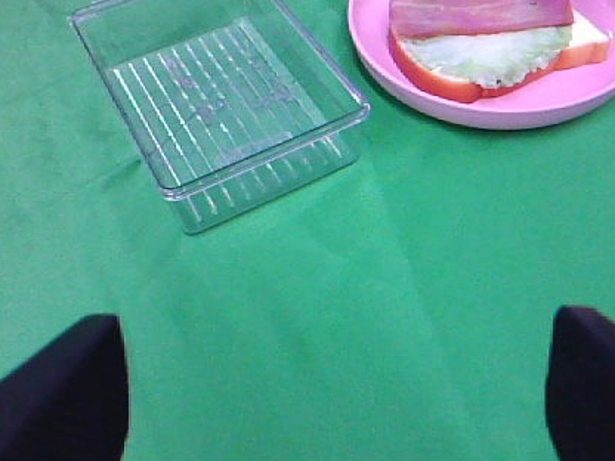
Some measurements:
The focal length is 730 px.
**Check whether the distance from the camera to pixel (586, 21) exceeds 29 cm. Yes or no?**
yes

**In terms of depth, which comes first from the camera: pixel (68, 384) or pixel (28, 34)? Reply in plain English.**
Between pixel (68, 384) and pixel (28, 34), the one that comes first in depth is pixel (68, 384).

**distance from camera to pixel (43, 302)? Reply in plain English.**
In this image, the depth of pixel (43, 302) is roughly 42.1 cm.

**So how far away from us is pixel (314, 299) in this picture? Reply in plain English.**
Seen from the camera, pixel (314, 299) lies at a depth of 41.1 cm.

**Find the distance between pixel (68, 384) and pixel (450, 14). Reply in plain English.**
The Euclidean distance from pixel (68, 384) to pixel (450, 14) measures 45.3 cm.

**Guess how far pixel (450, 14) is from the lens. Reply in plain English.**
Seen from the camera, pixel (450, 14) lies at a depth of 49.7 cm.

